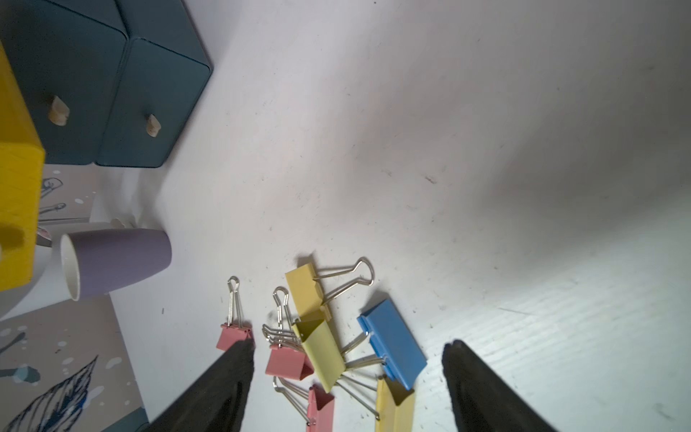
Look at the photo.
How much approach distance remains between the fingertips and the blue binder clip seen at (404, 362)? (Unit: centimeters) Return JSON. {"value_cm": 4.4}
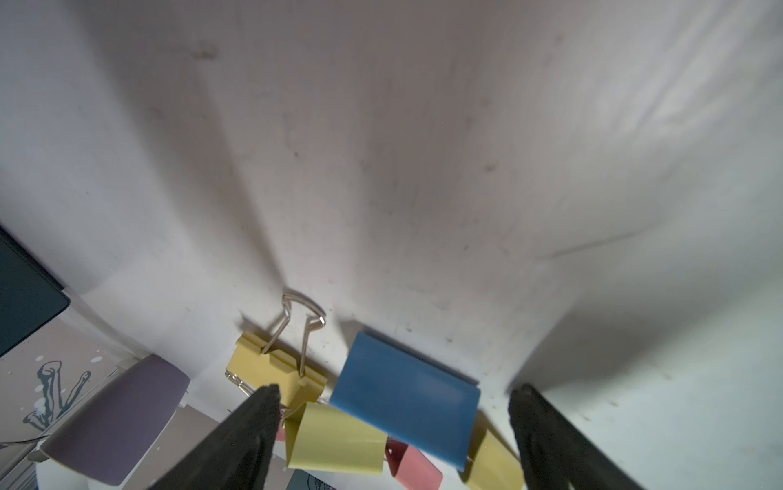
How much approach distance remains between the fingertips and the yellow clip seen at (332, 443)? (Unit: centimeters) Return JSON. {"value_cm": 1.8}
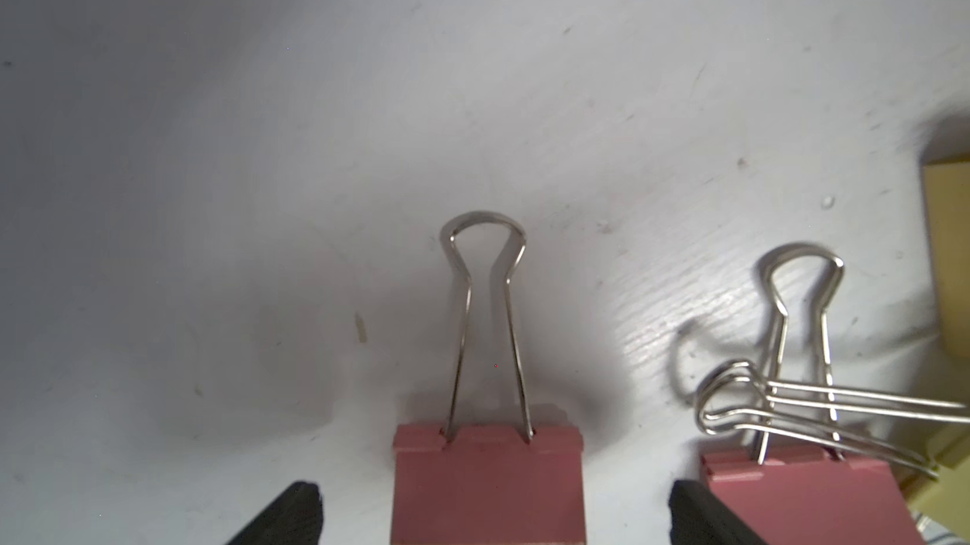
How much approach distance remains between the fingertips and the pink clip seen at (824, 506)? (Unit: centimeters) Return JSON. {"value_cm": 0.6}
